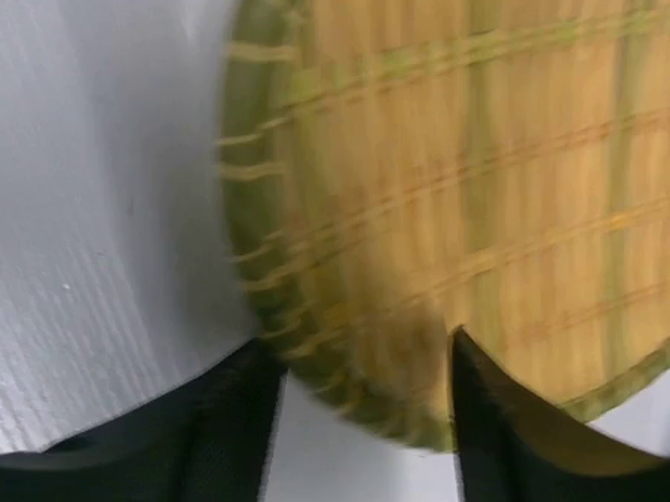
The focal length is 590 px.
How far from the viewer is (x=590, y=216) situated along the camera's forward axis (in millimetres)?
160

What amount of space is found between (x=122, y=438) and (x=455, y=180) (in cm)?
9.3

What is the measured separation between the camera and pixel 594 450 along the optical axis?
0.228 ft

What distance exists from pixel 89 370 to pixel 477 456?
9.1 centimetres

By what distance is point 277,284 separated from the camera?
0.397 ft

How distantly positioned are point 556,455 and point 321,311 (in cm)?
7.0

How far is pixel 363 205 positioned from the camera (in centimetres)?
13.0

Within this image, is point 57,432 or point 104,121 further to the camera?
point 57,432

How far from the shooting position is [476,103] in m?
0.133

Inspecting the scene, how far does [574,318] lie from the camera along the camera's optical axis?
0.552 feet

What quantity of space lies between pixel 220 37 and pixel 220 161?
0.093 feet

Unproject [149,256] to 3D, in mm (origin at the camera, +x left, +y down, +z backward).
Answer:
(41, 1, -132)

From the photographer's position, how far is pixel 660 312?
175 mm

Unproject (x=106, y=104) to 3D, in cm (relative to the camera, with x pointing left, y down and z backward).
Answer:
(4.4, -2.8, -11.7)

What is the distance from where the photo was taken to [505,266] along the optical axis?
155 millimetres

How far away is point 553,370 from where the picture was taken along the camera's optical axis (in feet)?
0.550

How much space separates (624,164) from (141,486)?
147 millimetres

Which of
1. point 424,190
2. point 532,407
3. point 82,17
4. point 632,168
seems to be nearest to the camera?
point 532,407

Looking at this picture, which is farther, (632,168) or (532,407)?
(632,168)

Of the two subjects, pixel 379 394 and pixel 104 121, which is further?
pixel 379 394

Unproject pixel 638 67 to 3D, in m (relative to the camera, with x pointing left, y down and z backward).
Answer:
(-0.079, -0.048, -0.147)

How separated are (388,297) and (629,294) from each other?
0.083 metres

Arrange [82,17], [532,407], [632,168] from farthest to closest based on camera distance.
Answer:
[632,168]
[82,17]
[532,407]
